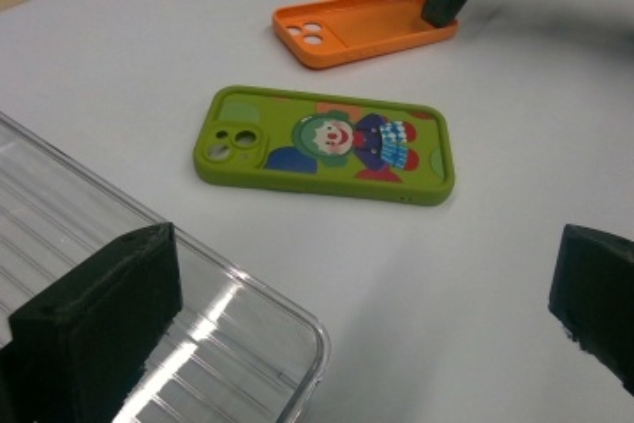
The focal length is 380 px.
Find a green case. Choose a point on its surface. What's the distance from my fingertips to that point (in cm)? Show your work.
Where the fingertips would meet: at (363, 236), depth ~ 11.4 cm
Green case: at (296, 141), depth ~ 22.9 cm
Ahead = object depth - fingertip depth = 22.9 - 11.4 = 11.5 cm
Right of the fingertips ~ -3.0 cm
Down from the fingertips ~ -4.9 cm
Distance = sqrt(ahead**2 + right**2 + down**2) = sqrt(11.5**2 + (-3.0)**2 + (-4.9)**2) = 12.9 cm
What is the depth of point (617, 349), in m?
0.073
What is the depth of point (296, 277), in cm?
19.0
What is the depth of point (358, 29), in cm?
32.6
